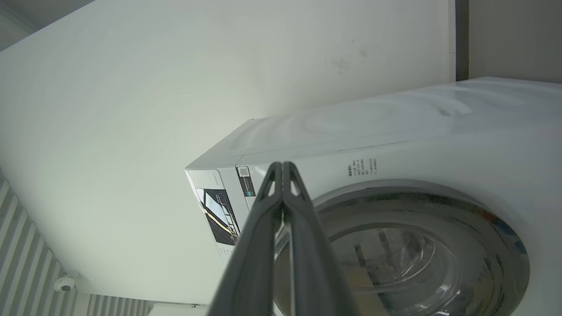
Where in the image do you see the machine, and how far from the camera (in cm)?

column 394, row 140, 36.6 cm

